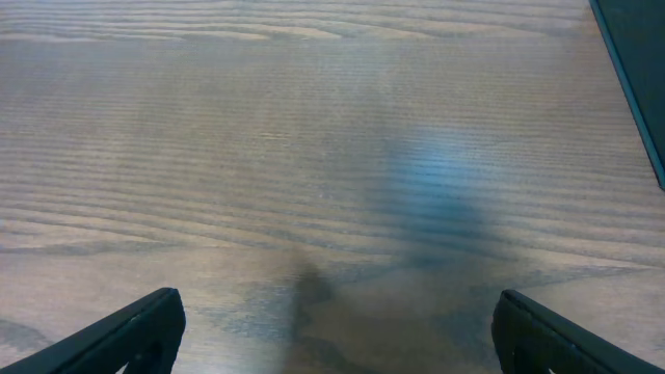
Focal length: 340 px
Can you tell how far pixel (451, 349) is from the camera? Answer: It's 16.0 cm away.
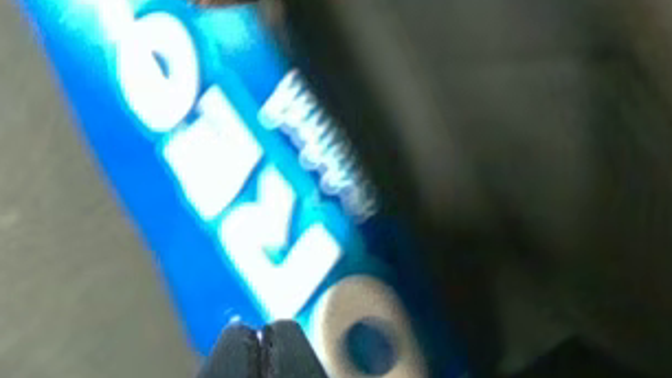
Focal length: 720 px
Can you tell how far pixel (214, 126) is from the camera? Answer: It's 12.1 cm away.
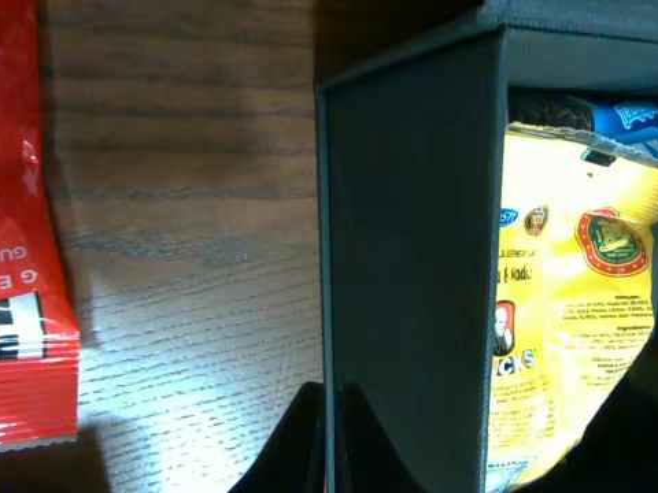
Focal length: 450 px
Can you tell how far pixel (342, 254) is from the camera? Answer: It's 15.1 cm away.
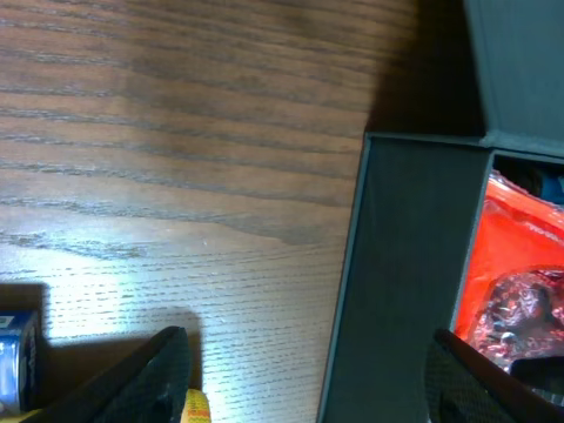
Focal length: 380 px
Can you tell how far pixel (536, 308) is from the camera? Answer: It's 14.4 cm away.
